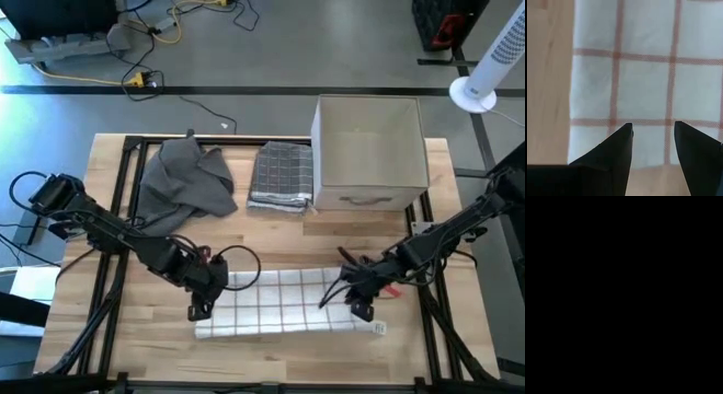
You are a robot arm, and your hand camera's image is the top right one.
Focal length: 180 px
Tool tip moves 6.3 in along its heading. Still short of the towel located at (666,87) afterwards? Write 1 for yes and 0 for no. 0
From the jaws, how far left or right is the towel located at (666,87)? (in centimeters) right by 1.7 cm
